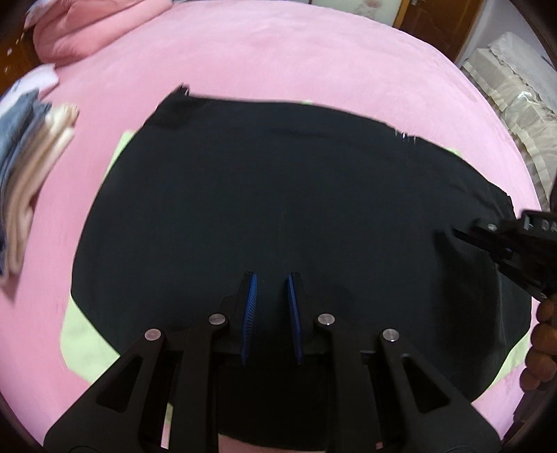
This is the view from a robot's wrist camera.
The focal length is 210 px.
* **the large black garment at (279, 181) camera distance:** 16 centimeters
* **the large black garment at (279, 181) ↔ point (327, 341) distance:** 12 centimeters
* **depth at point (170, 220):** 15 centimeters
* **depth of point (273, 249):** 14 centimeters
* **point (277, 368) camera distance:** 11 centimeters
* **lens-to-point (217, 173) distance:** 16 centimeters
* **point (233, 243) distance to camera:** 14 centimeters
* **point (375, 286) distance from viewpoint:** 14 centimeters
